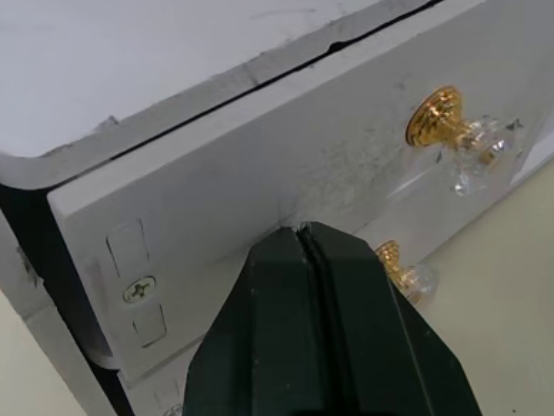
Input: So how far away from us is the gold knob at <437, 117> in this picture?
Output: roughly 4.1 in
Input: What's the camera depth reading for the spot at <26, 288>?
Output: roughly 3.0 in
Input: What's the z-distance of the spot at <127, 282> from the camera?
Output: roughly 3.1 in
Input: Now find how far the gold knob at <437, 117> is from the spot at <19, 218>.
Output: roughly 2.8 in
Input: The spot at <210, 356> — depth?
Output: roughly 2.7 in
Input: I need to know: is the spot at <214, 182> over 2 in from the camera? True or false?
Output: true
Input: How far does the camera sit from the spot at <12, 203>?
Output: roughly 2.7 in
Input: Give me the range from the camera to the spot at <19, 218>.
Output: roughly 2.8 in
